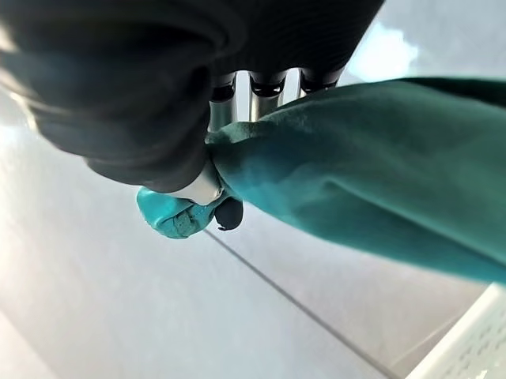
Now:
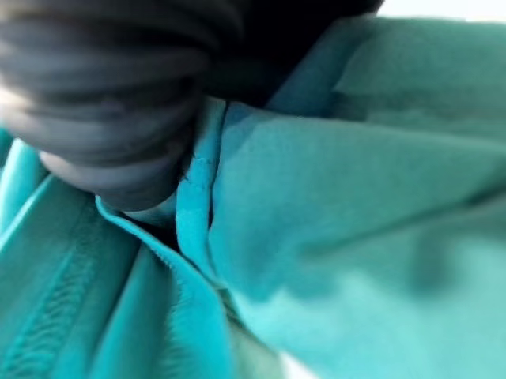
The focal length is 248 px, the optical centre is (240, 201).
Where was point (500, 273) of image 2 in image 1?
out of view
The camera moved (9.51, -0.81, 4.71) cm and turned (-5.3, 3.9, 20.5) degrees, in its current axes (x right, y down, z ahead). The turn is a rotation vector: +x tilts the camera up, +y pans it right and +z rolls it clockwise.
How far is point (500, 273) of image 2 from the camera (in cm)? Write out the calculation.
Same point in image 1: out of view, so can't triangulate
Depth ≈ 3.7 cm
